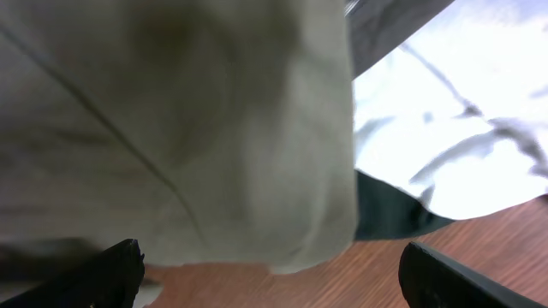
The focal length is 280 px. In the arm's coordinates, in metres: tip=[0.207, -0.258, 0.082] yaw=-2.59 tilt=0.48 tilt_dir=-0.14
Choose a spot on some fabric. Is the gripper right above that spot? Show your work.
Fabric: at (451, 115)
Where the gripper would land: (306, 212)
Error right in the image: about 0.063 m
Error up in the image: about 0.048 m
Image right, in the arm's axes = (cos(yaw), sin(yaw)) = (cos(-2.59), sin(-2.59)) = (-0.852, -0.524)
Image up, in the arm's axes = (-sin(yaw), cos(yaw)) = (0.524, -0.852)
Move = error right * image right + error up * image up = 0.063 * (-0.852, -0.524) + 0.048 * (0.524, -0.852) = (-0.029, -0.074) m
Target = tip + move = (0.207, -0.258) + (-0.029, -0.074) = (0.178, -0.332) m
Length of the move = sqrt((-0.029)^2 + (-0.074)^2) = 0.079 m
Lined up (within 0.02 m)? 0.079 >= 0.02, so no
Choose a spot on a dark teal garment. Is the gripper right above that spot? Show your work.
Dark teal garment: at (396, 218)
Where the gripper would land: (306, 212)
Error right in the image: about 0.043 m
Error up in the image: about -0.011 m
Image right, in the arm's axes = (cos(yaw), sin(yaw)) = (cos(-2.59), sin(-2.59)) = (-0.852, -0.524)
Image up, in the arm's axes = (-sin(yaw), cos(yaw)) = (0.524, -0.852)
Move = error right * image right + error up * image up = 0.043 * (-0.852, -0.524) + (-0.011) * (0.524, -0.852) = (-0.042, -0.013) m
Target = tip + move = (0.207, -0.258) + (-0.042, -0.013) = (0.165, -0.271) m
Length of the move = sqrt((-0.042)^2 + (-0.013)^2) = 0.044 m
Lined up (within 0.02 m)? 0.044 >= 0.02, so no
